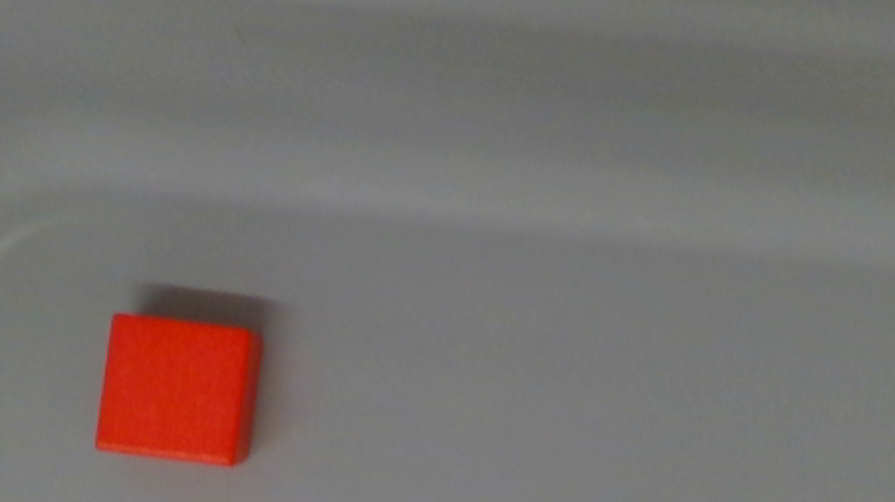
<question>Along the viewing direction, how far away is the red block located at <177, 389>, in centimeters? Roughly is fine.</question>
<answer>Roughly 38 centimeters.</answer>
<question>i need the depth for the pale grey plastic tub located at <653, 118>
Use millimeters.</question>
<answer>Roughly 360 millimeters.</answer>
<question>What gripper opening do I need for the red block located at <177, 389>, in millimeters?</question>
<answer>Roughly 47 millimeters.</answer>
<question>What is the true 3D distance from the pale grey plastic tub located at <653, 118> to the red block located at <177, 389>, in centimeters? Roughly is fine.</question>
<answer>Roughly 17 centimeters.</answer>
